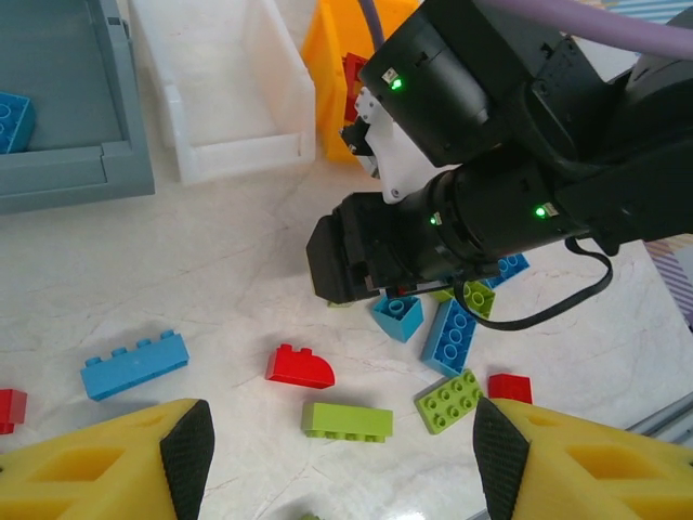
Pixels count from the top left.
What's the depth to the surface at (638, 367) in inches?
18.7
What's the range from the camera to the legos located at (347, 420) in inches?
12.3
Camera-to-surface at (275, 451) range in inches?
12.4
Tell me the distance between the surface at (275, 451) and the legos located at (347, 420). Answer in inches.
2.3
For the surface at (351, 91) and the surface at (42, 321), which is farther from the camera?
surface at (351, 91)
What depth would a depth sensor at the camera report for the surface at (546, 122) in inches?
6.3
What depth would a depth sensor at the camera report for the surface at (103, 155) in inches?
11.4
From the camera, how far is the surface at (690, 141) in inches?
4.8
